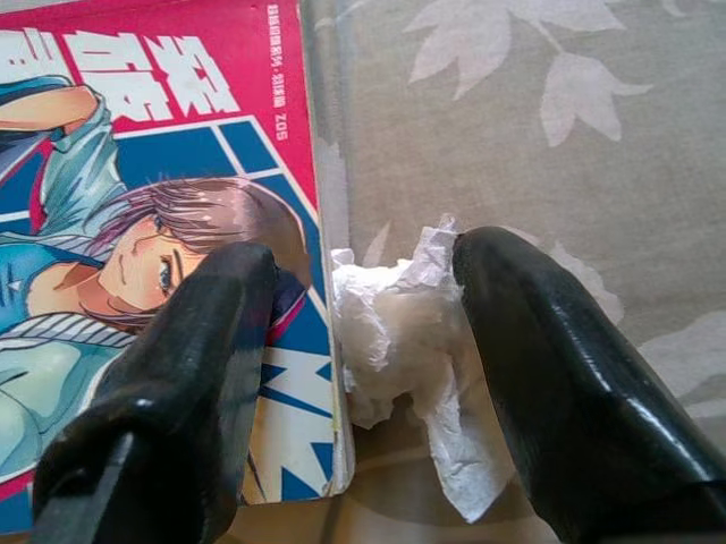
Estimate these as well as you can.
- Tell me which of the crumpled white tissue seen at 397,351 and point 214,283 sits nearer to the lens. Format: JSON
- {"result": "point 214,283"}
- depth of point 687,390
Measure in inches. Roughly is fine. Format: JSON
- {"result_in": 4}
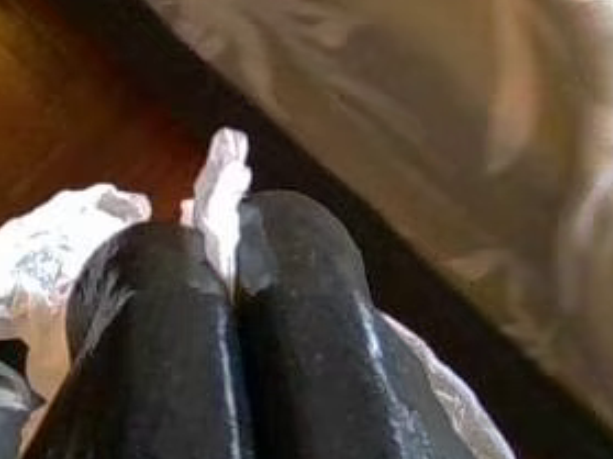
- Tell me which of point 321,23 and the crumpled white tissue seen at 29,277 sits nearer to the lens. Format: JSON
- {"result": "crumpled white tissue seen at 29,277"}
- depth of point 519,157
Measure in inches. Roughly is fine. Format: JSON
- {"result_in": 14}
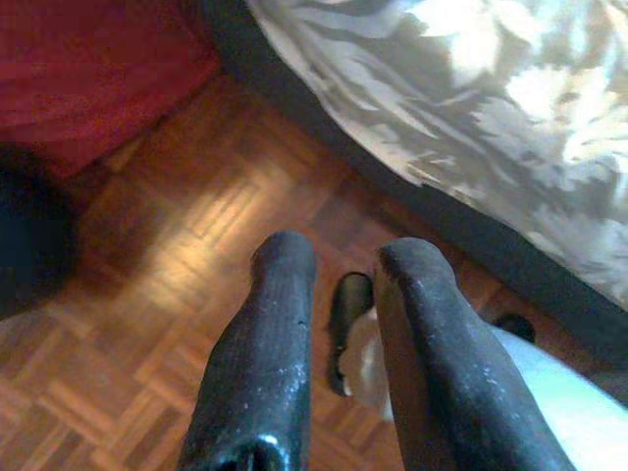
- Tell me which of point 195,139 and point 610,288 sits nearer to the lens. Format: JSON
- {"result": "point 610,288"}
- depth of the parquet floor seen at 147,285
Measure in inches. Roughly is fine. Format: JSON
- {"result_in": 26}
